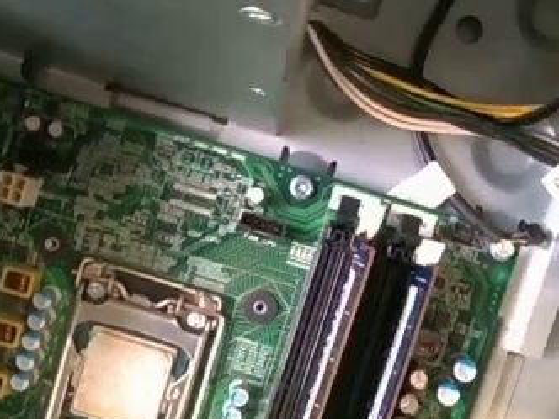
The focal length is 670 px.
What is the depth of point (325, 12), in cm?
23.1
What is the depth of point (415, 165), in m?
0.24
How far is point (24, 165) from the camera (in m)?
0.23
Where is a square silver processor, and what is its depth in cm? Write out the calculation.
Pixel: (145, 337)
Edges: (63, 352), (208, 386)
Apparent size = √((208 - 63)² + (386 - 352)²) = 149 px
Actual size ≈ 5.1 cm
Distance from the camera = focal length · actual size / apparent size = 670 · 5.1 / 149 = 22.9 cm
